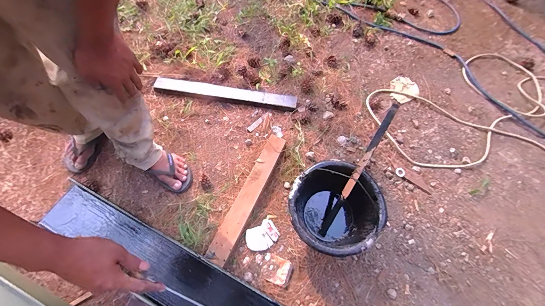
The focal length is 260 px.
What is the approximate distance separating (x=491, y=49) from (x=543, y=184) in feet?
2.304

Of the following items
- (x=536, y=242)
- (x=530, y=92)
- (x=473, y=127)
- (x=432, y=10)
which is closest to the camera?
(x=536, y=242)

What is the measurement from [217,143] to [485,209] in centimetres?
97.1

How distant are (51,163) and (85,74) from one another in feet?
1.971

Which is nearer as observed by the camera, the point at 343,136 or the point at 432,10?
the point at 343,136

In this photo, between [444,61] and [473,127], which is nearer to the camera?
[473,127]

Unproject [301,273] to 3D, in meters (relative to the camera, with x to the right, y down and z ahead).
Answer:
(0.087, 0.358, 0.762)

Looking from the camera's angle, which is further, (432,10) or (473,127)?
(432,10)

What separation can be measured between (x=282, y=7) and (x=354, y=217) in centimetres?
106.2

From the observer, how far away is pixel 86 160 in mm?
900

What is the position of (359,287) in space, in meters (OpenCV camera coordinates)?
(0.254, 0.394, 0.753)

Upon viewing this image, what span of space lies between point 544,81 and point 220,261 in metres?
1.600

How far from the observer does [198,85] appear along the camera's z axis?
1.585 meters

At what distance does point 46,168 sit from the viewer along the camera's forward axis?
0.905 meters

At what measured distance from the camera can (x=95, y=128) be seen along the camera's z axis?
0.857m

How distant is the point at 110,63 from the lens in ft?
1.639

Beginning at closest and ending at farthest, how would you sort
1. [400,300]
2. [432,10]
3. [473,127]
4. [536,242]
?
[400,300]
[536,242]
[473,127]
[432,10]

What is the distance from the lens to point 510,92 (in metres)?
1.133

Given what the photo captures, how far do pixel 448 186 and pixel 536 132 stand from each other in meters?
0.498

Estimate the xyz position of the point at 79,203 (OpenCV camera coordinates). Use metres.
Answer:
(-0.569, 0.148, 0.757)

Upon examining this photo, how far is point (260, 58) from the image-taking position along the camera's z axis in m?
1.121

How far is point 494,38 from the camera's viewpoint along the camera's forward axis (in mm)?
1291

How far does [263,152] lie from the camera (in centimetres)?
88.6
